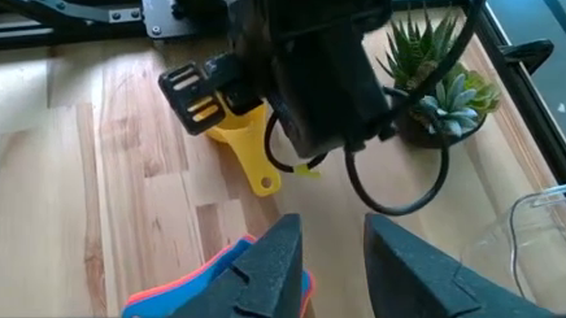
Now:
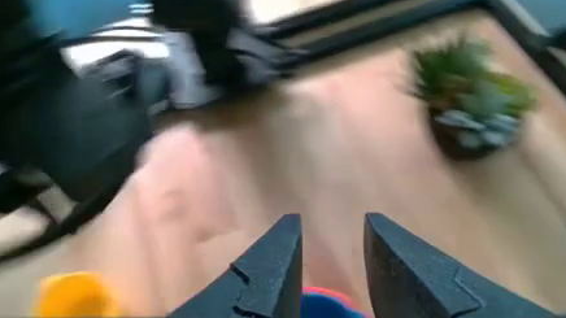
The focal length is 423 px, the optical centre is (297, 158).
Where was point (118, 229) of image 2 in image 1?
[61, 147]
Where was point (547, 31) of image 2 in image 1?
[514, 45]
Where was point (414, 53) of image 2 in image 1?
[398, 32]
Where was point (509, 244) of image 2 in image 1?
[445, 229]
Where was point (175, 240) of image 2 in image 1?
[122, 170]
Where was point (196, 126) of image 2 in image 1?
[158, 57]
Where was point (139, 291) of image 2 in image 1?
[75, 214]
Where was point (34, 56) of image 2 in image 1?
moved
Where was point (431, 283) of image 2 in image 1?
on the gripper
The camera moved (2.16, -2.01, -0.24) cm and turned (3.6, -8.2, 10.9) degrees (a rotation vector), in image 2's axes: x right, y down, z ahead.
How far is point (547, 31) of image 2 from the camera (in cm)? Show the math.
In image 1: (514, 45)
Lens distortion: small
With the camera's turn undone = (514, 45) rotated by (-3.6, 8.2, -10.9) degrees = (566, 17)
Parallax in x = 566 − 547 = 19 px
Pixels from centre = 566 − 297 = 269 px
Depth = (focal length × move right − pixels from centre × move ahead) ÷ parallax = (423 × 2.16 − 269 × (-0.24)) ÷ 19 = (913.68 − (-64.56)) ÷ 19 = 978.24 ÷ 19 = 51.5 cm
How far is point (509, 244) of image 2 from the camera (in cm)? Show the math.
In image 1: (445, 229)
Lens distortion: small
With the camera's turn undone = (445, 229) rotated by (-3.6, 8.2, -10.9) degrees = (533, 224)
Parallax in x = 533 − 509 = 24 px
Pixels from centre = 533 − 297 = 236 px
Depth = (focal length × move right − pixels from centre × move ahead) ÷ parallax = (423 × 2.16 − 236 × (-0.24)) ÷ 24 = (913.68 − (-56.64)) ÷ 24 = 970.32 ÷ 24 = 40.4 cm
